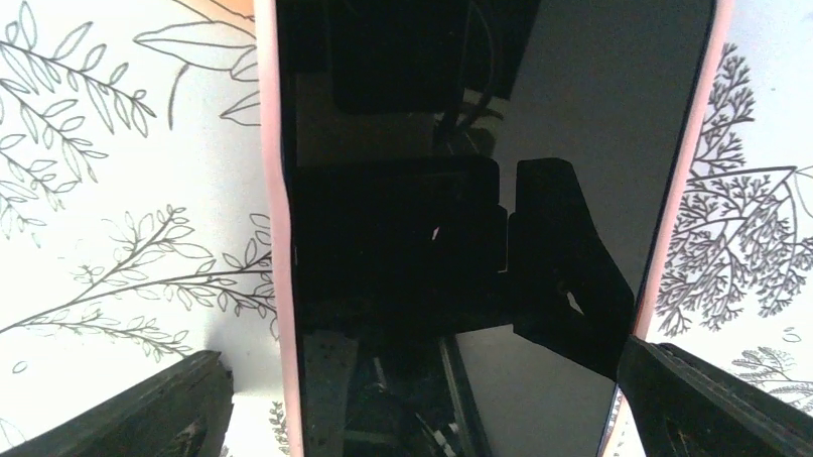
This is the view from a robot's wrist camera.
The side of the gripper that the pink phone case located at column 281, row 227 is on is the left.
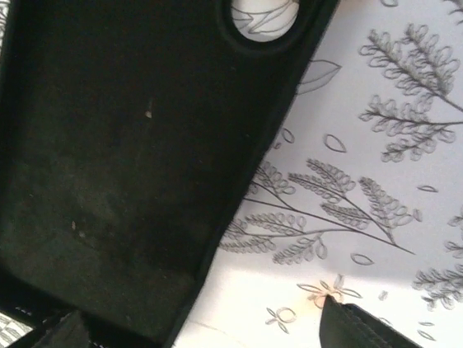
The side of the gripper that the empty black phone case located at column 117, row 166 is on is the left.
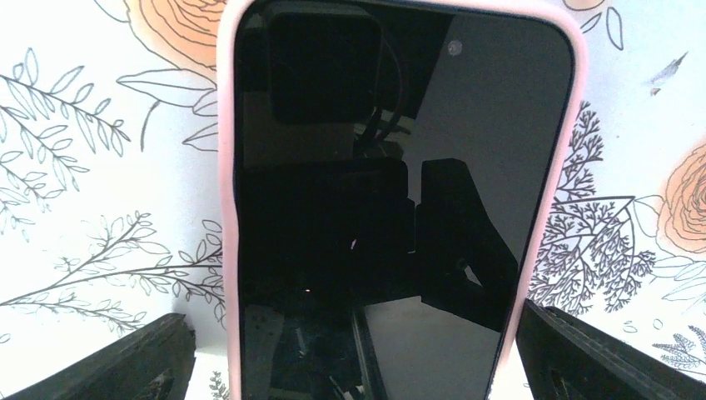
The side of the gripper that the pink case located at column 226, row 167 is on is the left.
